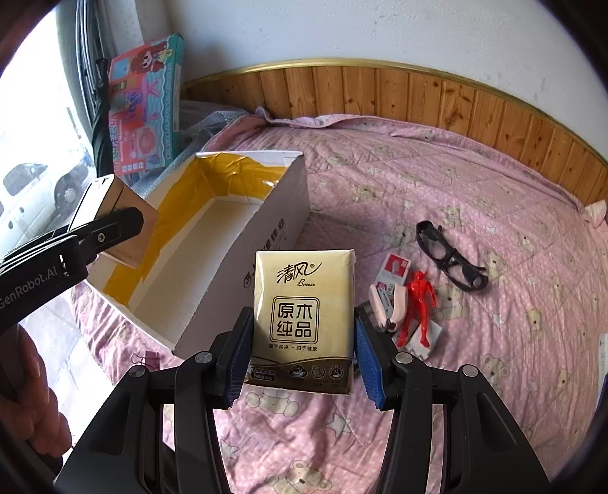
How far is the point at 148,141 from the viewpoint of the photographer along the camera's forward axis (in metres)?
0.585

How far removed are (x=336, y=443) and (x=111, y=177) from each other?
0.306 meters

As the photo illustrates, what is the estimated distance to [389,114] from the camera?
1.795ft

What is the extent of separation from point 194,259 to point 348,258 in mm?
334

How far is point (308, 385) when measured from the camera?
9.5 centimetres

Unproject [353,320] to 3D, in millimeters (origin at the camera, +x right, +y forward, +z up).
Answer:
(25, 108, -33)

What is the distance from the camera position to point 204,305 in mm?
182

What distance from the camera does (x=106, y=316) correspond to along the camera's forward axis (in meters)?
0.312

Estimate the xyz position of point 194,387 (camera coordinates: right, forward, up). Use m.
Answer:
(-0.034, 0.060, -0.043)

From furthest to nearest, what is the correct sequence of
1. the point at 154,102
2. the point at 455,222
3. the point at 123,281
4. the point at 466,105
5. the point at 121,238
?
the point at 154,102 → the point at 466,105 → the point at 455,222 → the point at 123,281 → the point at 121,238

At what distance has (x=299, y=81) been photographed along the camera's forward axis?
1.875ft

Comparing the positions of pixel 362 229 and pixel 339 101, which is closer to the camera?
pixel 362 229

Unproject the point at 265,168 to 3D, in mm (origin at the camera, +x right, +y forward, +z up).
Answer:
(-59, 370, 138)

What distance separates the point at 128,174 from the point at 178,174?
48.1 centimetres

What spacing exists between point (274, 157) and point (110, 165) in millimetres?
541

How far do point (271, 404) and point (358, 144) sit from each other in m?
0.579

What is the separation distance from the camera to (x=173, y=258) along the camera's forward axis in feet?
1.270

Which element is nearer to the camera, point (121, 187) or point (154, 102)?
point (121, 187)

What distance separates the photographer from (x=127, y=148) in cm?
57.9

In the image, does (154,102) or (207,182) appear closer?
(207,182)

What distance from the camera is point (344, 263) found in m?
0.117

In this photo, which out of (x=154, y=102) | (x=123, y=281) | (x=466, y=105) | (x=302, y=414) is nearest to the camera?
(x=302, y=414)

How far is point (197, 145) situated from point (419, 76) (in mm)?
682
